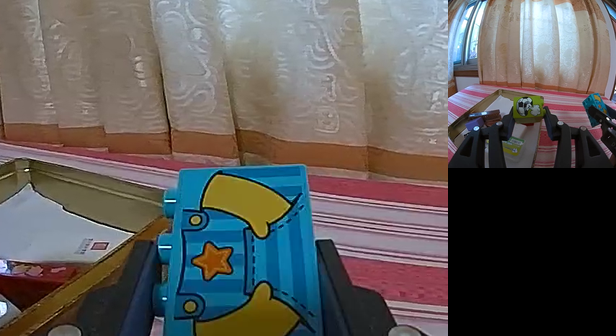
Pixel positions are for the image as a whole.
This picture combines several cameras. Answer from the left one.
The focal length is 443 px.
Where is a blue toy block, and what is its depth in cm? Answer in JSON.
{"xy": [244, 283], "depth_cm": 10.6}
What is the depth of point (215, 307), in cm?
10.2
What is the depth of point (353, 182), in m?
0.490
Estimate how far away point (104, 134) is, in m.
0.596
